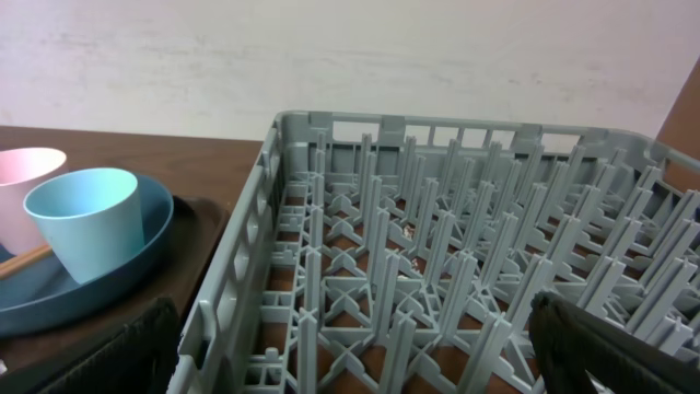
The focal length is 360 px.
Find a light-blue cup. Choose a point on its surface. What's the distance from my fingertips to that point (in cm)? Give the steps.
Where the fingertips would meet: at (346, 325), depth ≈ 9.5 cm
Light-blue cup: at (103, 244), depth ≈ 27.7 cm
Forward = object depth - fingertip depth = 27.7 - 9.5 = 18.2 cm
Right of the fingertips ≈ -19.2 cm
Down from the fingertips ≈ 0.4 cm
Straight-line distance = sqrt(forward^2 + right^2 + down^2) = sqrt(18.2^2 + (-19.2)^2 + 0.4^2) = 26.5 cm
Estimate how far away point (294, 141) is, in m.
0.317
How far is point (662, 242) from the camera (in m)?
0.293
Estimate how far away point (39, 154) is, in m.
0.334
